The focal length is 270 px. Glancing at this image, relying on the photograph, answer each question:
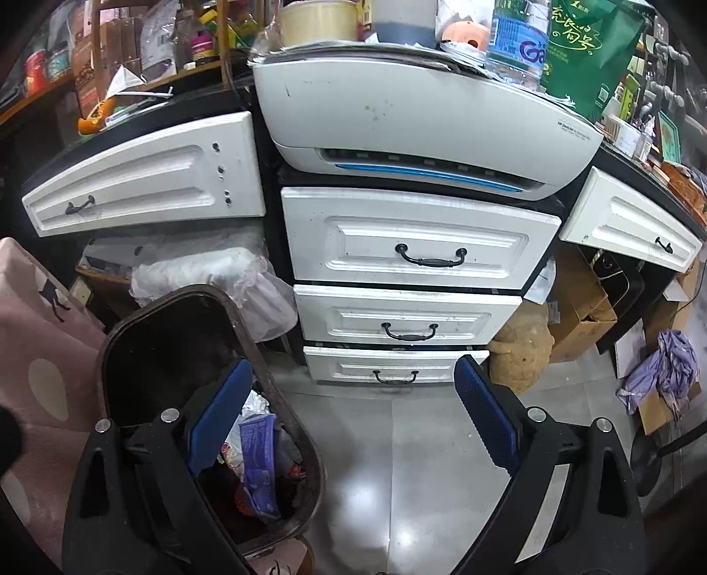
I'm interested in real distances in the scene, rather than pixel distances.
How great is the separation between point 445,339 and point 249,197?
0.468 metres

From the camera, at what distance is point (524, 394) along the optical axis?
2.368ft

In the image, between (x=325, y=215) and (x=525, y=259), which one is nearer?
(x=325, y=215)

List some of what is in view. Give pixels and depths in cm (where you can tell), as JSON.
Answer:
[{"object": "grey floor", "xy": [397, 465], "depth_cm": 60.3}, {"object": "purple bag", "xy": [258, 465]}, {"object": "white printer", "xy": [419, 106], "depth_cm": 21.1}]

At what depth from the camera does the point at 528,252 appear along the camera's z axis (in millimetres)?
387

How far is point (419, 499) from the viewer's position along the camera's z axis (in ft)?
1.757

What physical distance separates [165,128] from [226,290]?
27.0 cm

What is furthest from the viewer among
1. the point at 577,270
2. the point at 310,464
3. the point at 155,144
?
the point at 577,270

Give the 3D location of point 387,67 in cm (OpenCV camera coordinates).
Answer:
(2.9, -19.3, 18.2)

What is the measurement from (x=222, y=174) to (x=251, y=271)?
0.162 metres

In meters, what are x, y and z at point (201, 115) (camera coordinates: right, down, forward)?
(-0.186, -0.206, 0.242)

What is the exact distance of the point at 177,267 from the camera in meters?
0.414

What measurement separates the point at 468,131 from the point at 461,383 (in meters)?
0.241

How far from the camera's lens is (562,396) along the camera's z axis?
2.305 feet

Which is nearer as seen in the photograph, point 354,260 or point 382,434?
point 354,260

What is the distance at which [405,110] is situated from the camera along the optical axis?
21.7 cm

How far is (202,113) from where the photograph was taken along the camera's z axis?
0.241m

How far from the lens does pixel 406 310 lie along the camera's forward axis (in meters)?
0.487
